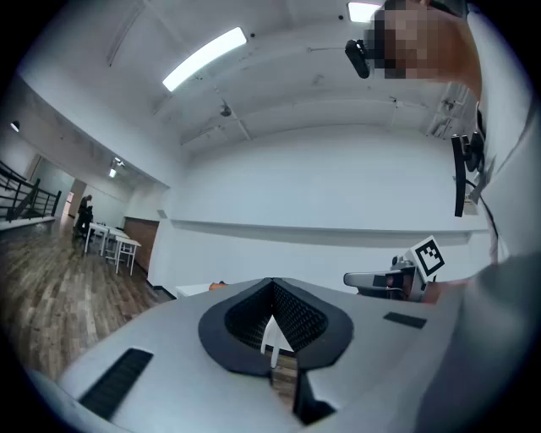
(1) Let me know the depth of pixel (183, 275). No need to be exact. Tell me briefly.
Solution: Depth: 6 ft.
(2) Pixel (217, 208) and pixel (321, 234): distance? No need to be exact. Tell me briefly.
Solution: Best guess: 5 ft.
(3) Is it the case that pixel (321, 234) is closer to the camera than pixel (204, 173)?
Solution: yes
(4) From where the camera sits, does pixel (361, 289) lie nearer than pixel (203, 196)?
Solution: yes
